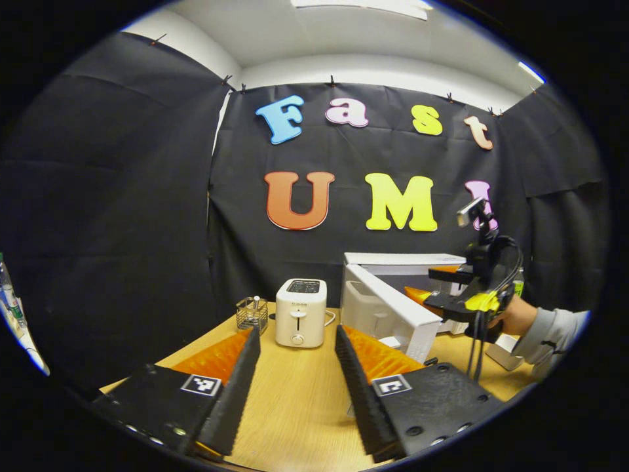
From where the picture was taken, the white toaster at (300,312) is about 0.416m away.
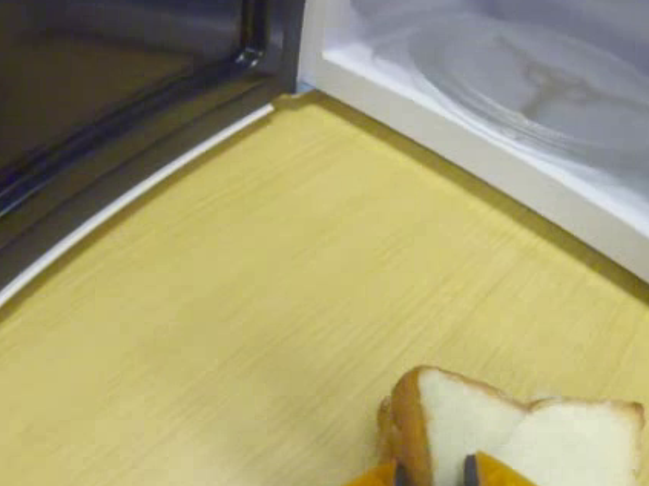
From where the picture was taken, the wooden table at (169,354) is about 0.208m away.
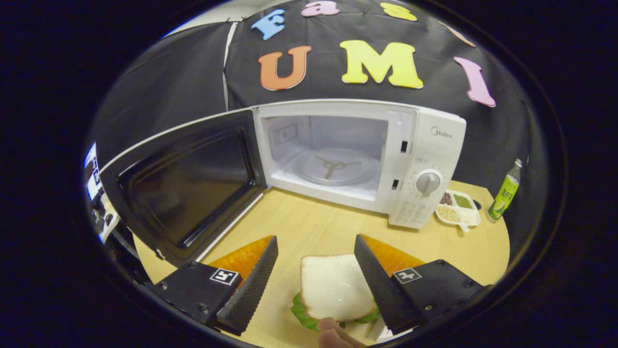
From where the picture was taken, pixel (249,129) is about 0.314m away.
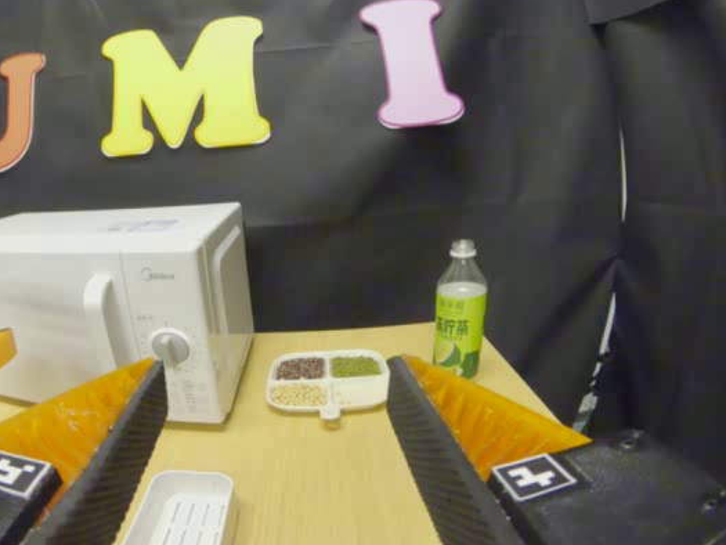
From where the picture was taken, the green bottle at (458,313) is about 0.507m away.
